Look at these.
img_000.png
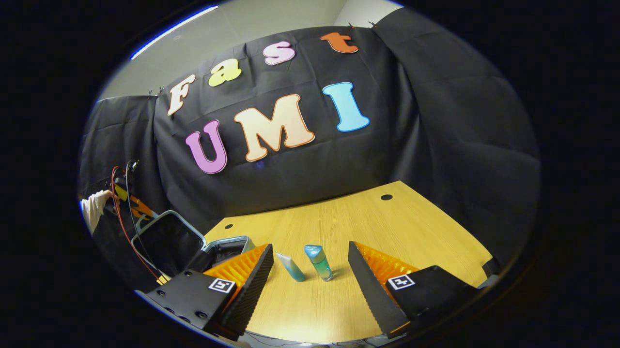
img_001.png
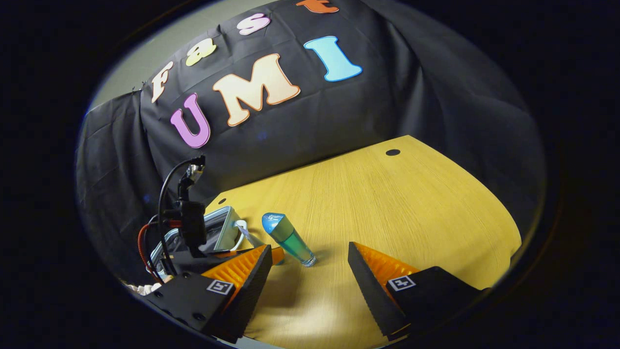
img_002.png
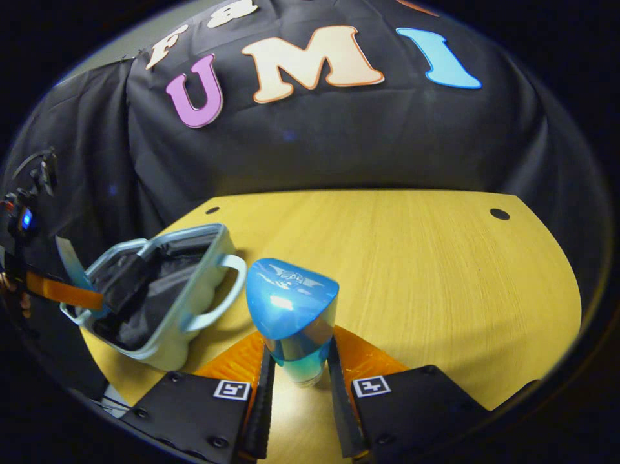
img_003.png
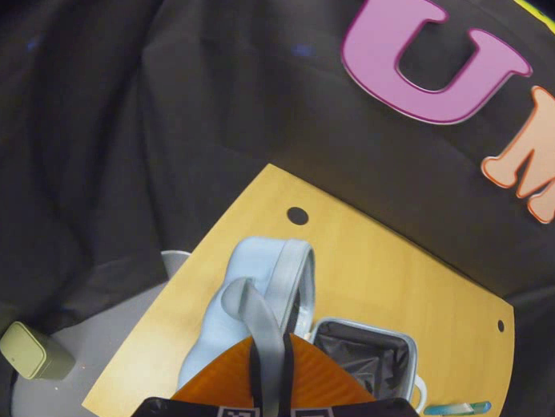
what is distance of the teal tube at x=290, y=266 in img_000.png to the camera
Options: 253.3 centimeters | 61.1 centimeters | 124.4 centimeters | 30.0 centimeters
30.0 centimeters

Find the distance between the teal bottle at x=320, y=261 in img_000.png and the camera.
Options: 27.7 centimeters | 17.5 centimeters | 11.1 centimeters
27.7 centimeters

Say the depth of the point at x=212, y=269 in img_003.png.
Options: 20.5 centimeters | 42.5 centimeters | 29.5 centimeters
42.5 centimeters

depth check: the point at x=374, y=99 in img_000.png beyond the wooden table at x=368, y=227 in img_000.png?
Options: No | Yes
Yes

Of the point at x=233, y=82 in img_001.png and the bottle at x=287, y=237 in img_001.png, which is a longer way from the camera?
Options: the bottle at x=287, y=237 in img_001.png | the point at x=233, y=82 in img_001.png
the point at x=233, y=82 in img_001.png

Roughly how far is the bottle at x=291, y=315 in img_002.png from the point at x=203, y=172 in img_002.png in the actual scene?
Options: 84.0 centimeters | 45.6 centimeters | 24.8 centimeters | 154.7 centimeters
84.0 centimeters

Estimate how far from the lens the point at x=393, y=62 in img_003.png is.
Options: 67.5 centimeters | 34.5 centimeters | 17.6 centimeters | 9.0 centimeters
34.5 centimeters

